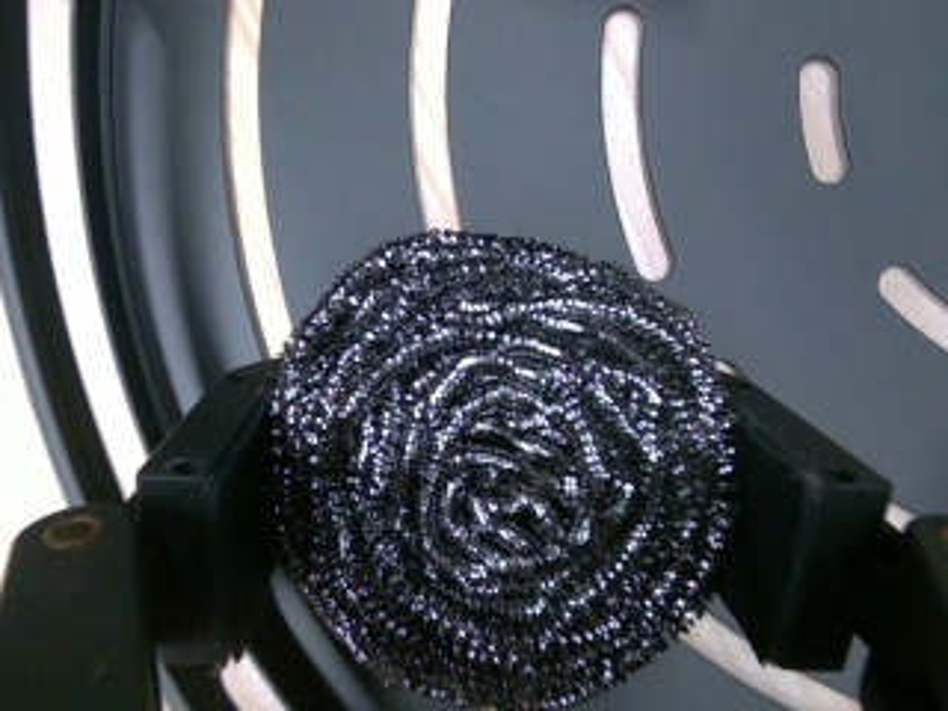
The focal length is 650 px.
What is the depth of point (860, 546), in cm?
6.3
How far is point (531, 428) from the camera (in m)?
0.062
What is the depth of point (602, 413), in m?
0.062
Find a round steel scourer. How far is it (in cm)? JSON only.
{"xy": [505, 451], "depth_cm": 6.2}
